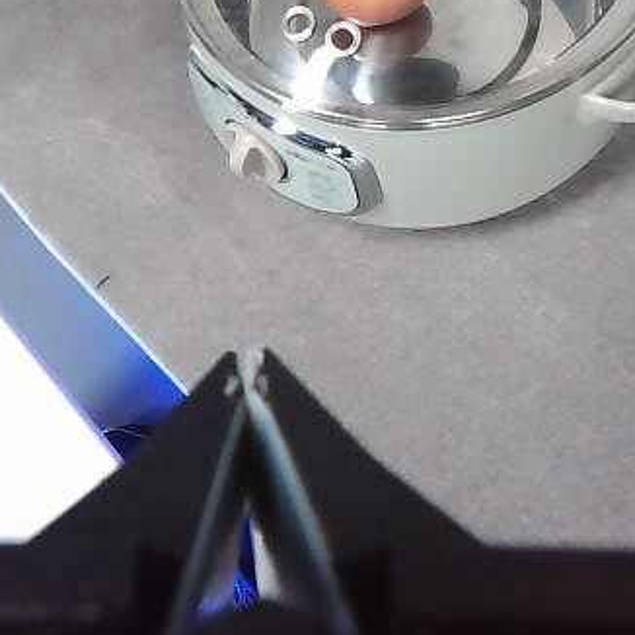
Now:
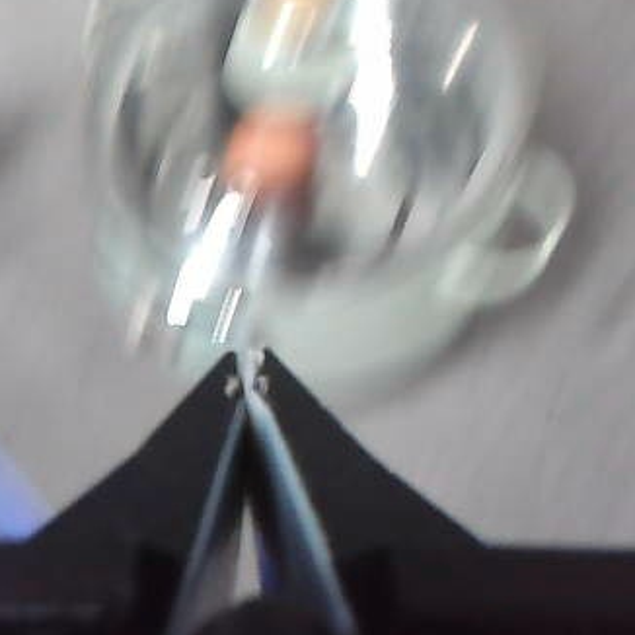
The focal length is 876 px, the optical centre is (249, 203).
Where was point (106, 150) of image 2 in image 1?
out of view
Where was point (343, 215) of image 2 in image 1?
[459, 44]
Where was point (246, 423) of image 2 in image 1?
on the gripper
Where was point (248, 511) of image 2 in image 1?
on the gripper
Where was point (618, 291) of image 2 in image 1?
out of view
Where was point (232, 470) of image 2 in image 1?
on the gripper
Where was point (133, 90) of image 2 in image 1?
out of view
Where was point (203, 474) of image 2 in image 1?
on the gripper
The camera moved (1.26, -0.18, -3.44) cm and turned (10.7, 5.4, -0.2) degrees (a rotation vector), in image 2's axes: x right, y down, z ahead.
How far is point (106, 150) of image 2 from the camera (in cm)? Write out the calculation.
Same point in image 1: out of view, so can't triangulate
Depth by eye ≈ 49.1 cm
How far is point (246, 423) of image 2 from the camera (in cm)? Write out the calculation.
Same point in image 1: it moves with the camera, so can't triangulate
Depth by eye ≈ 11.2 cm
